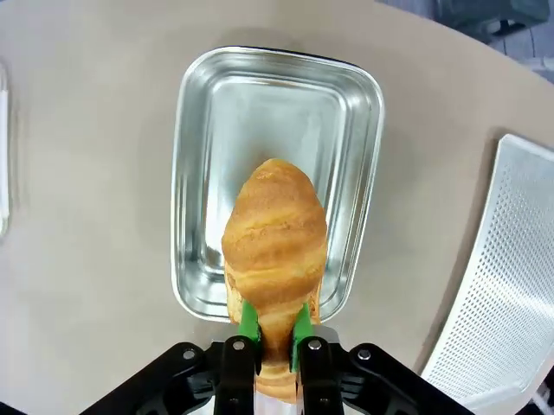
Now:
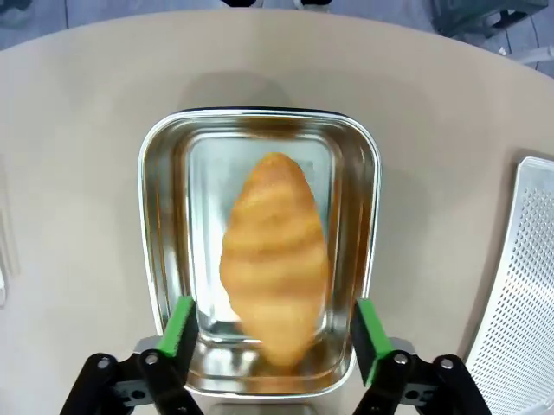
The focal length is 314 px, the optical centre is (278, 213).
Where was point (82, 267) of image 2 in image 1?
[95, 196]
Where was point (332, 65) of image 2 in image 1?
[346, 35]
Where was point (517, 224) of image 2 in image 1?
[496, 195]
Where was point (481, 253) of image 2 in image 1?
[463, 216]
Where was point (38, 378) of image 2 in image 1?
[27, 320]
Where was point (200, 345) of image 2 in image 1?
[203, 275]
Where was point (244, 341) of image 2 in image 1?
hidden
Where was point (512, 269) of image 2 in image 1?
[490, 237]
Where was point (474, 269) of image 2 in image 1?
[456, 230]
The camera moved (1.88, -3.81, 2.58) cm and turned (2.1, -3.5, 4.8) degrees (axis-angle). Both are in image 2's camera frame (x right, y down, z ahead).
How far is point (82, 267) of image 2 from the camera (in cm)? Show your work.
Same point in image 1: (95, 196)
Lens distortion: too large to triangulate
Depth ~ 22.3 cm
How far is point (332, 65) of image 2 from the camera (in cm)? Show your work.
Same point in image 1: (346, 35)
Lens distortion: too large to triangulate
Depth ~ 19.1 cm
